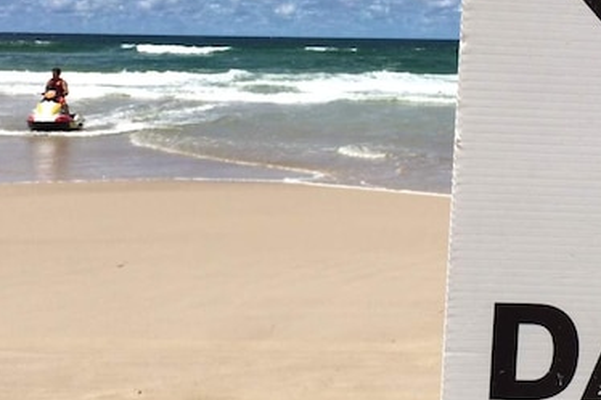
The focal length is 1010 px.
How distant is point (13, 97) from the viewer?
2699cm

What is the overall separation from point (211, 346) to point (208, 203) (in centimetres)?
501

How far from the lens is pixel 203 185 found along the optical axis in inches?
454

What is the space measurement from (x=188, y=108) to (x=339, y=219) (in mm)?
15149

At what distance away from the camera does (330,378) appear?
477cm

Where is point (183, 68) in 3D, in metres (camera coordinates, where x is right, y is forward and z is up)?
(-5.14, 45.56, 5.88)

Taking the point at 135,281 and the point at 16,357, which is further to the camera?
the point at 135,281

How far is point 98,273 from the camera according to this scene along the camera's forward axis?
23.2 ft

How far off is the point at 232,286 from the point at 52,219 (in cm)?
337

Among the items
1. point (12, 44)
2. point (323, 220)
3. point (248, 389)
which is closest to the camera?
point (248, 389)

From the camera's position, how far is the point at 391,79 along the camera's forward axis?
36.4 meters

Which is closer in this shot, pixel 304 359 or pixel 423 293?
pixel 304 359

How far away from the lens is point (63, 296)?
649 centimetres

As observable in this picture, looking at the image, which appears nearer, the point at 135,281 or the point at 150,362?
the point at 150,362

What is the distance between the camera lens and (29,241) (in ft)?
27.3

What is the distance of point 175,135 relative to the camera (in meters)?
17.7

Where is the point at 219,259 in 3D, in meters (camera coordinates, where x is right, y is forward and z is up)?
(-0.58, 7.50, -0.43)

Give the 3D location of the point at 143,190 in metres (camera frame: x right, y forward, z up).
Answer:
(-1.67, 11.19, 0.11)

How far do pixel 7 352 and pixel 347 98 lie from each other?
71.0 ft

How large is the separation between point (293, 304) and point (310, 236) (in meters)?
2.34

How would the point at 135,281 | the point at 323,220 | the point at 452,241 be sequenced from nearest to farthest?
the point at 452,241
the point at 135,281
the point at 323,220

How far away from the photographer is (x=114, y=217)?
9471mm

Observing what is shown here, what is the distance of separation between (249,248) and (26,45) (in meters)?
62.1
